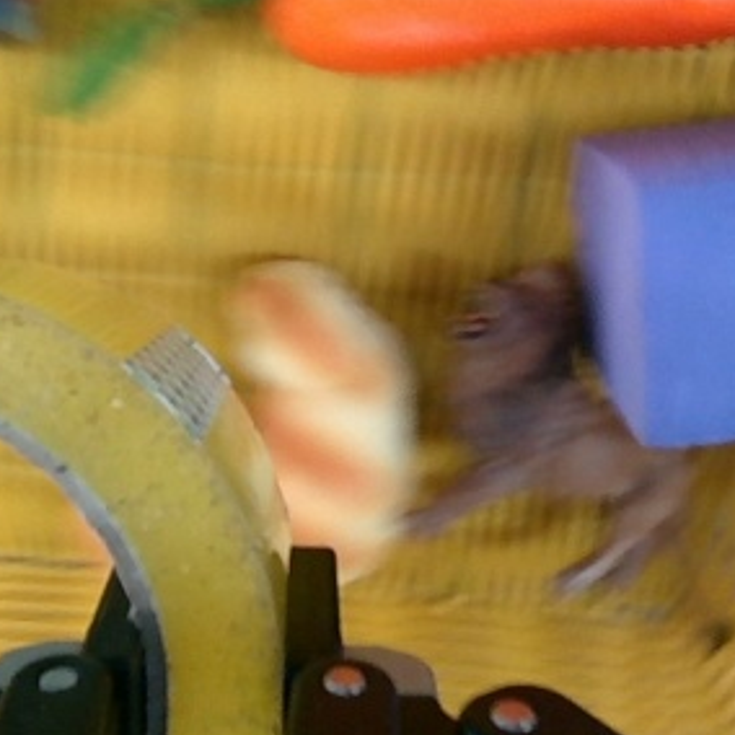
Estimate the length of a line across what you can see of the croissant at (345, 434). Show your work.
Real size ≈ 8.4 cm
Edge pixels: (286, 260), (385, 552)
Apparent size = √((385 − 286)² + (552 − 260)²) = 308 px
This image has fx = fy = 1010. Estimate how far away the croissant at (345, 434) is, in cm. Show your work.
Depth = focal length × real size / apparent size = 1010 × 8.4 / 308 = 27.5 cm
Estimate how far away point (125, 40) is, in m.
0.229
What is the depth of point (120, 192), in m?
0.272
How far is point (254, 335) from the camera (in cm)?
26.6
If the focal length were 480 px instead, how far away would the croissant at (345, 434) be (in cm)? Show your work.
Depth = focal length × real size / apparent size = 480 × 8.4 / 308 = 13.1 cm
